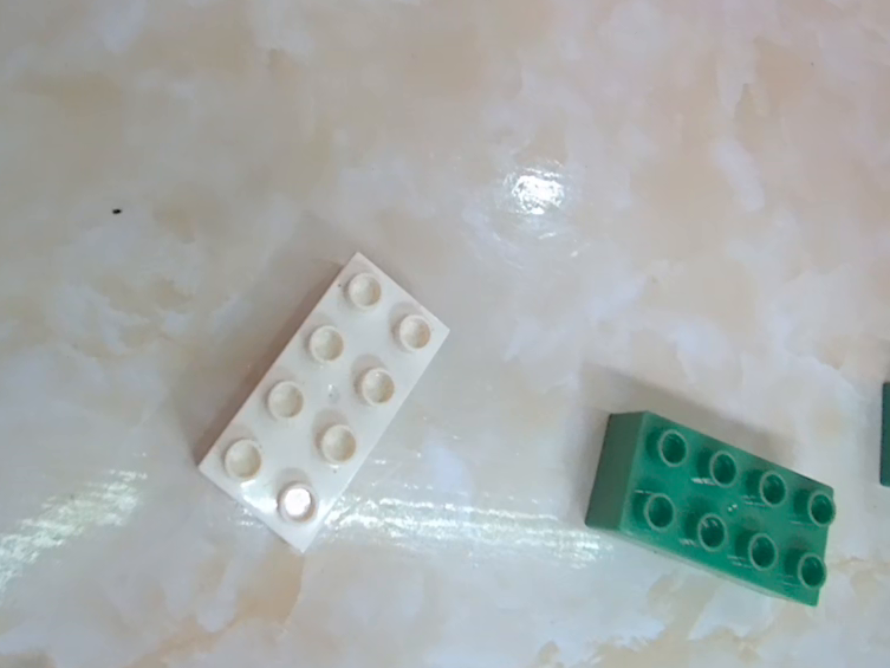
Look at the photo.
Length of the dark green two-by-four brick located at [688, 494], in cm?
6.7
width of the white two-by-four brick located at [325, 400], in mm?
31
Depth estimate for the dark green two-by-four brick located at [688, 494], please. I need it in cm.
21.7
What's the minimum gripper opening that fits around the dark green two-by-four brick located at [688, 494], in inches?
1.2
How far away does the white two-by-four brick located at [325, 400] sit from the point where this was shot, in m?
0.196
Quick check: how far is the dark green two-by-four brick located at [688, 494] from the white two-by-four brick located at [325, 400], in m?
0.103
